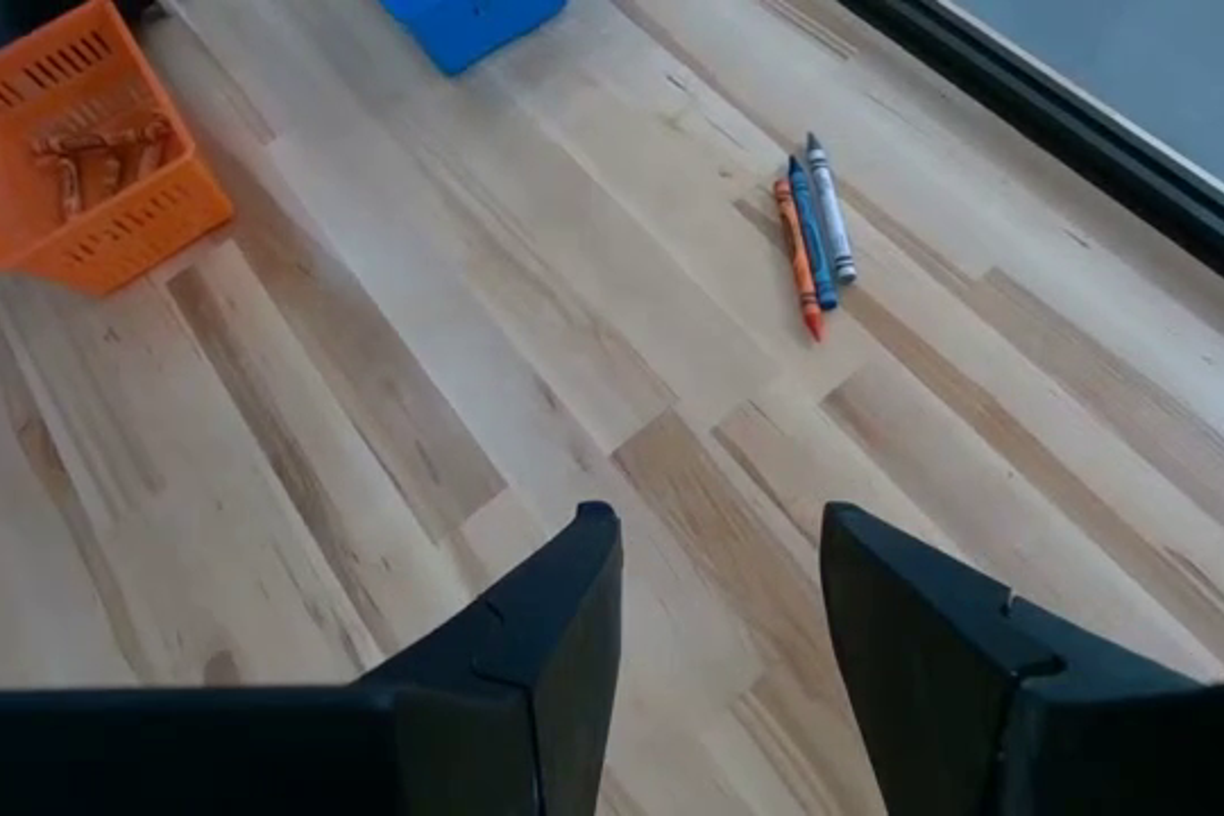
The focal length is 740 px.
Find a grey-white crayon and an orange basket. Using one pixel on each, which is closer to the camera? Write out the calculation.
Grey-white crayon: pixel (837, 239), depth ≈ 36.4 cm
Orange basket: pixel (66, 82), depth ≈ 43.4 cm
Comparison: 36.4 < 43.4
Closer to the camera: grey-white crayon
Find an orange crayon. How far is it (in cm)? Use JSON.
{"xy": [780, 184], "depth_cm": 38.2}
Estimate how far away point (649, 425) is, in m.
0.348
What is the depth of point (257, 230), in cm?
41.8
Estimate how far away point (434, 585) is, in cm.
33.1
